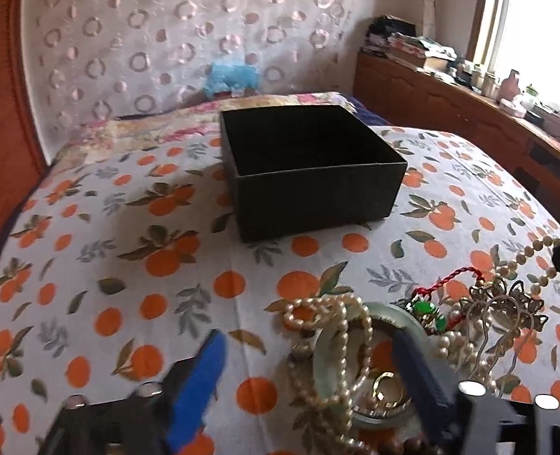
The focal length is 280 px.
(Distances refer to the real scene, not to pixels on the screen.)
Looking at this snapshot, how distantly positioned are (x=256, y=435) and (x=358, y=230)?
166 mm

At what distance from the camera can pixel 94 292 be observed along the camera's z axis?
0.169m

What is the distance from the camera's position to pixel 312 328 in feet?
0.508

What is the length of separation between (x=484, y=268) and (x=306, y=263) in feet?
0.508

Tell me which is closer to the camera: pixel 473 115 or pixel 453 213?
pixel 453 213

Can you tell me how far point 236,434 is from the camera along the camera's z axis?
0.363ft

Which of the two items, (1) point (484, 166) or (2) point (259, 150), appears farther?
(1) point (484, 166)

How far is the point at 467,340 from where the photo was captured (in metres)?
0.138

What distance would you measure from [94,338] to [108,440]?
0.384 feet

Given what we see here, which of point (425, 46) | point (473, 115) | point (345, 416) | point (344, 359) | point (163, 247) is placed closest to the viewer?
point (345, 416)

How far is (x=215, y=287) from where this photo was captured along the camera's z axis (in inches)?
6.99

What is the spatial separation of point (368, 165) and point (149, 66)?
1.983 meters

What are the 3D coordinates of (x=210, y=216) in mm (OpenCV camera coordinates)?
(-57, -9, 228)

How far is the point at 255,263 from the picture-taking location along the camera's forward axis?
19.3 cm

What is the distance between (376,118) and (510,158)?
686 millimetres

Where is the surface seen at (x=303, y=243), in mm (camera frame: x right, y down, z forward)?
(18, 12, 208)

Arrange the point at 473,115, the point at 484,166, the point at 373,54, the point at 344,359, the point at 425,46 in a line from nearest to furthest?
1. the point at 344,359
2. the point at 484,166
3. the point at 473,115
4. the point at 425,46
5. the point at 373,54

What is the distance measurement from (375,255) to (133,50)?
6.670 ft

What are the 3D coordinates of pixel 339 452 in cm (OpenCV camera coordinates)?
(2.7, 10.8, 10.4)

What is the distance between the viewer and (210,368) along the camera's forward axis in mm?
87

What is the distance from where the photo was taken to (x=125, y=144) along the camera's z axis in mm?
1016

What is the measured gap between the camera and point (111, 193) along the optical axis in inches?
10.07

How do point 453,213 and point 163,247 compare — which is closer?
point 163,247
